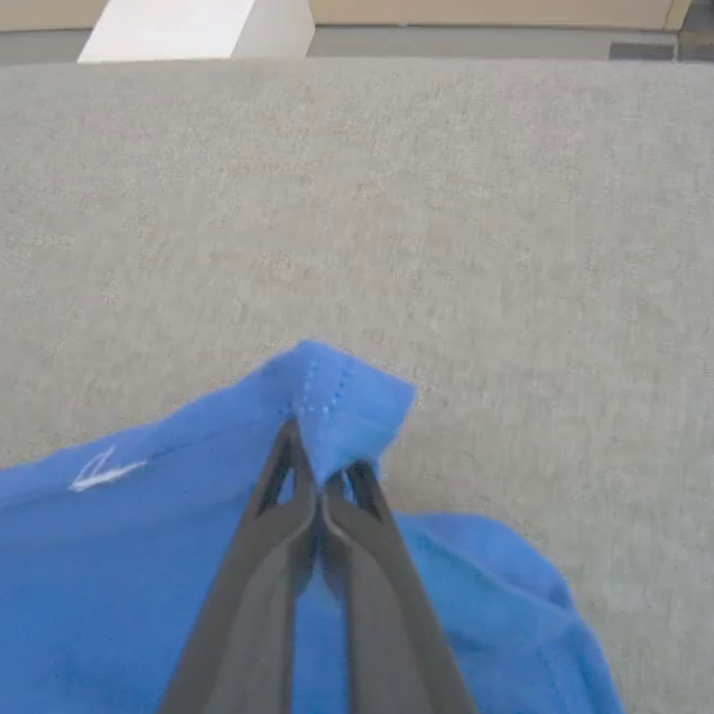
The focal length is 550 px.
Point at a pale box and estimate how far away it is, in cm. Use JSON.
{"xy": [193, 17], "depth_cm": 65.9}
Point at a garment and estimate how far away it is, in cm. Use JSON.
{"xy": [29, 587], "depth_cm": 20.8}
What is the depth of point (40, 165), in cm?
30.5
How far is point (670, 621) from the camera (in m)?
0.161
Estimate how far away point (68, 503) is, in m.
0.211
